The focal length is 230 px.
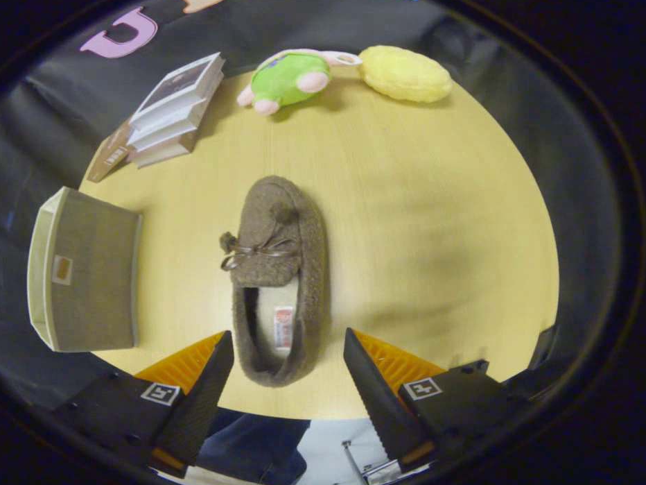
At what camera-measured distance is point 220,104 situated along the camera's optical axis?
1.243 ft

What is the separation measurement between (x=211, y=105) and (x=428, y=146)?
0.459 m

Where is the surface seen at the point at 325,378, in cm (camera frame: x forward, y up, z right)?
(21.5, -17.5, 0.9)

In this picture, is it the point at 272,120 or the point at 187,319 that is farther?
the point at 272,120

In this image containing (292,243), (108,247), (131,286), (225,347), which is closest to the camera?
(225,347)

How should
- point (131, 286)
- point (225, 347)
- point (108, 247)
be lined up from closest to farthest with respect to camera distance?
1. point (225, 347)
2. point (108, 247)
3. point (131, 286)

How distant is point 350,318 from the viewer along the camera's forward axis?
0.765 ft

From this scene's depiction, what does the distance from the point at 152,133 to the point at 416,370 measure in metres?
0.498

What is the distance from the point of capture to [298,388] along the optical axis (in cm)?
21.3

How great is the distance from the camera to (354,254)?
253mm

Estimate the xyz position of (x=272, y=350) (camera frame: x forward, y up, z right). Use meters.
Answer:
(0.195, -0.120, -0.046)

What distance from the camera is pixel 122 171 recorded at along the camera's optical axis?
36.9 centimetres

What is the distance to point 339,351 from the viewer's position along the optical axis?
8.83 inches

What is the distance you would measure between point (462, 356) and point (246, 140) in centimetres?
47.2

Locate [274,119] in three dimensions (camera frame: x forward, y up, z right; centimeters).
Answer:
(33.3, 24.4, -7.4)

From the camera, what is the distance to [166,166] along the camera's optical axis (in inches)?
13.34

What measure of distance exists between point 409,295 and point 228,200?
271 millimetres

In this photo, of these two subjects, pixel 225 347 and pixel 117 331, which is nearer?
pixel 225 347

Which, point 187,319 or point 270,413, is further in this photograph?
point 187,319

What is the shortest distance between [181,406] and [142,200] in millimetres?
430

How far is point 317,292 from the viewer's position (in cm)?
19.9

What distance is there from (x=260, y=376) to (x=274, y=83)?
42.3cm

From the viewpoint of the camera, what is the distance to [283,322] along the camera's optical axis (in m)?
0.202
